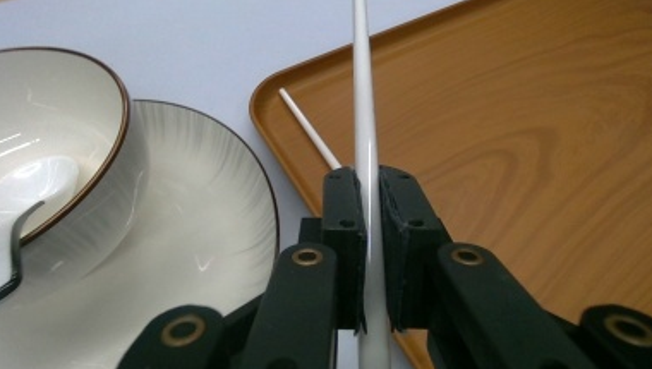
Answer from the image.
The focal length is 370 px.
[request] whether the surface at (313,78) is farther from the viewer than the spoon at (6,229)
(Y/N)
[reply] Y
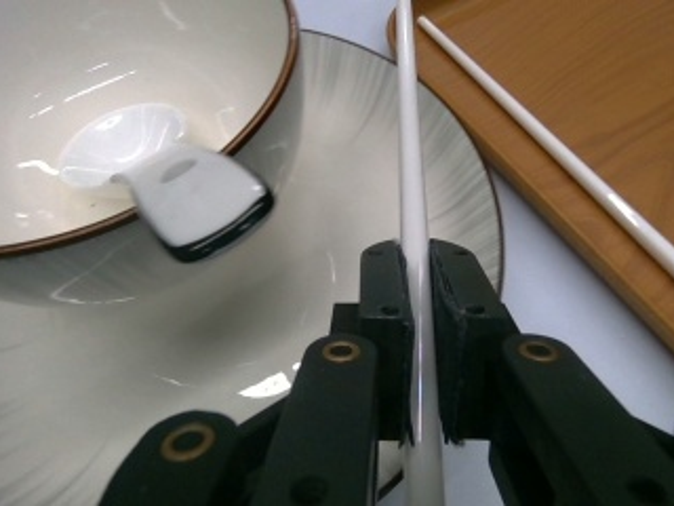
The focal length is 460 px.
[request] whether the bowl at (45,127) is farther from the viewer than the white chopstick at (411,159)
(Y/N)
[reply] Y
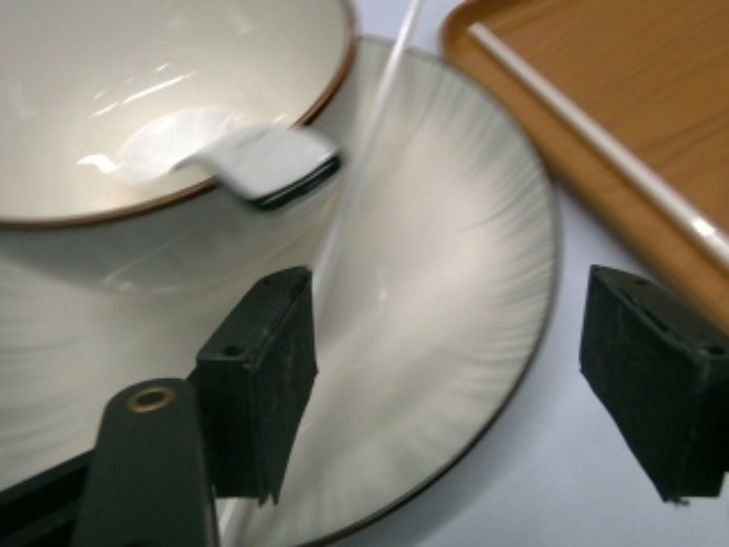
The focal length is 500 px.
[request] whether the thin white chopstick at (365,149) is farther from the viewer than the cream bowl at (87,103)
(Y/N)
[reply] Y
